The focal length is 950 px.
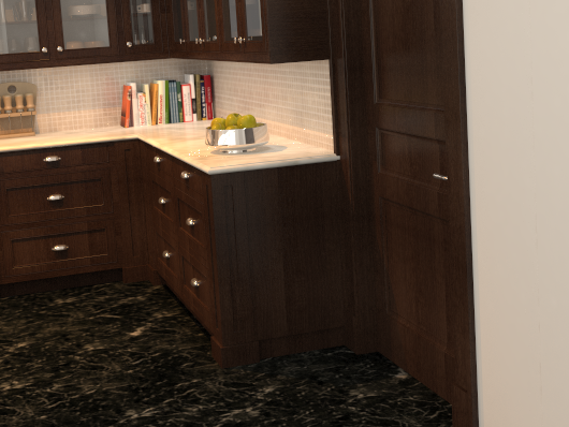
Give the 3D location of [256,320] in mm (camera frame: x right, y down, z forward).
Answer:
(-130, 479, 4335)

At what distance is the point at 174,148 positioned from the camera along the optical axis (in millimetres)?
4869

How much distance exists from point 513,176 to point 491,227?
9.4 inches

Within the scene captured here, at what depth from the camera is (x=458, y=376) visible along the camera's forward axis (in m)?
3.51

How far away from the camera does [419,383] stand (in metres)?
4.02

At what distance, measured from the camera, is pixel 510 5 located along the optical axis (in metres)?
2.89

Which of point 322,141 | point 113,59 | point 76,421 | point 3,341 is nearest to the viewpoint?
point 76,421

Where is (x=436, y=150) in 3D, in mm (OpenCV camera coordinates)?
(581, -243, 3655)

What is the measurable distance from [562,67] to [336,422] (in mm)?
1668

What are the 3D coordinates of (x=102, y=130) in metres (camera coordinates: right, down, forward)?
(-1.17, -0.53, 6.02)

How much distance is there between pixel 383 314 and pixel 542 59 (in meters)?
1.80

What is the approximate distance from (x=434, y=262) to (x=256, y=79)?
78.4 inches

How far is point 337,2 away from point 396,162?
755 millimetres

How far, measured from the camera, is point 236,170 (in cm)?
416

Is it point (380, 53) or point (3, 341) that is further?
point (3, 341)

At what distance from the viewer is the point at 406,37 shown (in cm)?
376

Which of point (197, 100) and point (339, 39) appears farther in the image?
point (197, 100)

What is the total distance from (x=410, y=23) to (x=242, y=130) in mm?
1091

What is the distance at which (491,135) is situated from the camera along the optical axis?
3.10m

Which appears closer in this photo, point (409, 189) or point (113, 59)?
point (409, 189)

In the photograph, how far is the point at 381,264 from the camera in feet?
13.9

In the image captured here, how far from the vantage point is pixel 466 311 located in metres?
3.36

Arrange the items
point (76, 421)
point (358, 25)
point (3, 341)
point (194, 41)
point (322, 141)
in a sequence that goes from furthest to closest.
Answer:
1. point (194, 41)
2. point (3, 341)
3. point (322, 141)
4. point (358, 25)
5. point (76, 421)
